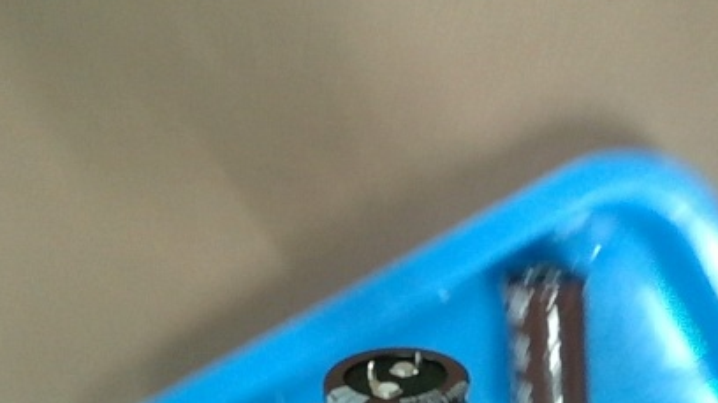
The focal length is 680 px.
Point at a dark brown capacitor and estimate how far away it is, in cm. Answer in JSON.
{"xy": [544, 298], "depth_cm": 22.0}
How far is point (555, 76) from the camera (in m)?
0.237
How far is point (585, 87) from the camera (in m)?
0.237
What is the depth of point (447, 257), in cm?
21.8
